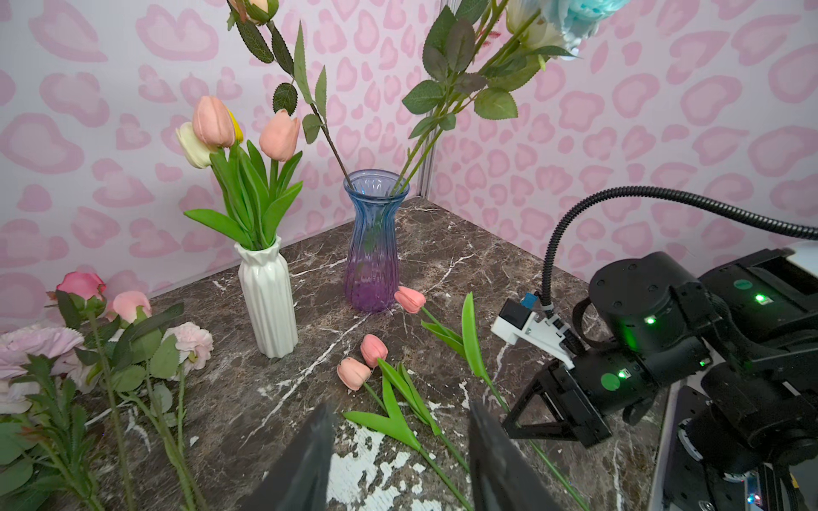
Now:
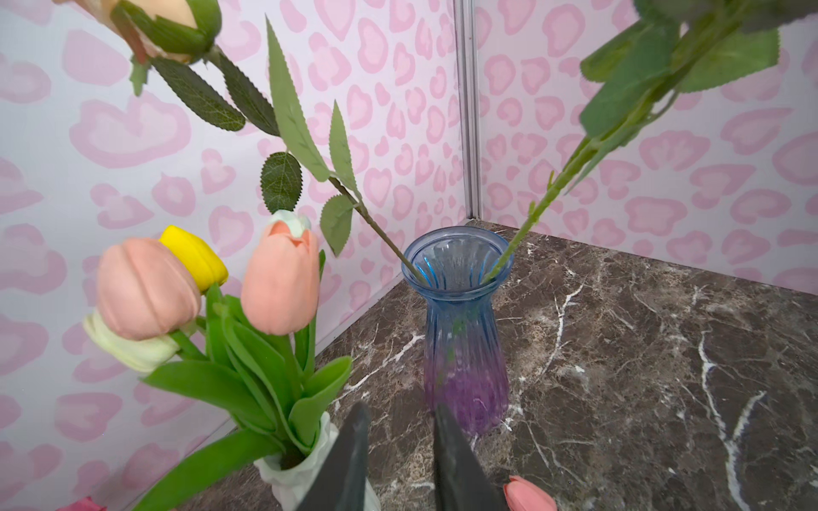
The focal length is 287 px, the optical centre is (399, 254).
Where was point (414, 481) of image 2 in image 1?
[322, 327]
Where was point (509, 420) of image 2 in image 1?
[393, 310]
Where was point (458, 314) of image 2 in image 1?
[370, 217]
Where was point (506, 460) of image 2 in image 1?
[383, 327]
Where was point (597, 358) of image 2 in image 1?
[461, 292]
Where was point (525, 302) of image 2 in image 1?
[432, 254]
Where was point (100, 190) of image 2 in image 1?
[145, 69]
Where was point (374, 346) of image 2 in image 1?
[316, 256]
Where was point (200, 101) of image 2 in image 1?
[252, 41]
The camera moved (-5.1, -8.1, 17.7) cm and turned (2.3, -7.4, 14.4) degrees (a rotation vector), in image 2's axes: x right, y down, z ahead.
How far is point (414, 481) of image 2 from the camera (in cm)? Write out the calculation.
In image 1: (322, 327)
Lens distortion: small, but non-square pixels can throw off triangulation
Depth: about 32.3 cm
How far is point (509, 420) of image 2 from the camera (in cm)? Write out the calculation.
In image 1: (393, 310)
Lens distortion: small, but non-square pixels can throw off triangulation
Depth: about 35.4 cm
